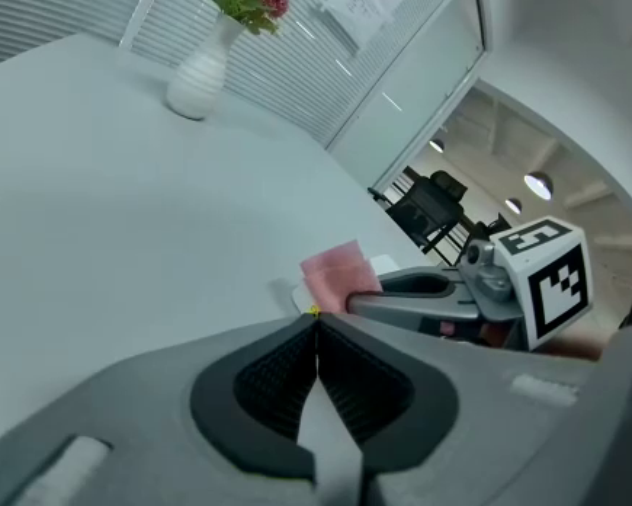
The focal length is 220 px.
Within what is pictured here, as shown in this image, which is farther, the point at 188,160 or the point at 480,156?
the point at 480,156

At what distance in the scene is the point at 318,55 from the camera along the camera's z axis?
0.739 meters

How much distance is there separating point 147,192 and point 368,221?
478 millimetres

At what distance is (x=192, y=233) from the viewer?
0.640 ft

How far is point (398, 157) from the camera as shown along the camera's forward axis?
1909mm

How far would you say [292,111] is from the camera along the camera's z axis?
92.6 centimetres

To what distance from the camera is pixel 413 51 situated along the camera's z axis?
0.981 metres

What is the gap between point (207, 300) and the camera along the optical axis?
0.538 feet

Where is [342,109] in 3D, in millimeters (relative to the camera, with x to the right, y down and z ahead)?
(151, -823, 1081)

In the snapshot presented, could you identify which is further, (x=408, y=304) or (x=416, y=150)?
(x=416, y=150)

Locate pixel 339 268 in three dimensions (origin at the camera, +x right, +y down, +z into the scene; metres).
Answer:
(0.020, 0.013, 0.190)

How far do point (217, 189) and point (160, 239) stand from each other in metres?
0.119

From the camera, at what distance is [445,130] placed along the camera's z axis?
4.000 m

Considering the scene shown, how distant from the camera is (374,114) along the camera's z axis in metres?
1.294

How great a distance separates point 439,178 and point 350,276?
1.967 meters

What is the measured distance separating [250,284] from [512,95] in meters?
2.580

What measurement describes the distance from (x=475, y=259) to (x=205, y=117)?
53.8 centimetres

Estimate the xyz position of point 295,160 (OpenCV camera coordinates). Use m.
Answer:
(-0.056, -0.244, 0.545)

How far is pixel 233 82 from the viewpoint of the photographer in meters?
0.667

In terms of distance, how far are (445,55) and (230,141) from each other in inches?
74.95

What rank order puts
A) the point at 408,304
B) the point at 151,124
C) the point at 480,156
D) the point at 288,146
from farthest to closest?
1. the point at 480,156
2. the point at 288,146
3. the point at 151,124
4. the point at 408,304

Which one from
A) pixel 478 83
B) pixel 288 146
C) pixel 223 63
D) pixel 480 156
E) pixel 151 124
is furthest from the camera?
pixel 480 156

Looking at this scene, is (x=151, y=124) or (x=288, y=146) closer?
(x=151, y=124)
